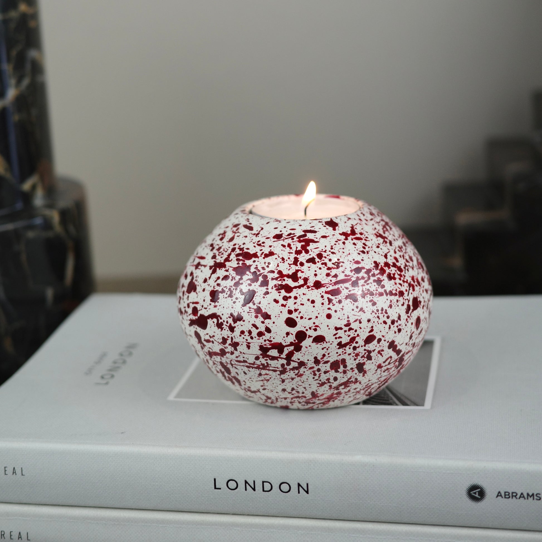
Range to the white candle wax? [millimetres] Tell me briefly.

Approximately 372 millimetres.

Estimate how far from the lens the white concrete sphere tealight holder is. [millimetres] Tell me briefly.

Estimated at 328 millimetres.

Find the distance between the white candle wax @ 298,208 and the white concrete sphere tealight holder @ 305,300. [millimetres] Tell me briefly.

55 millimetres

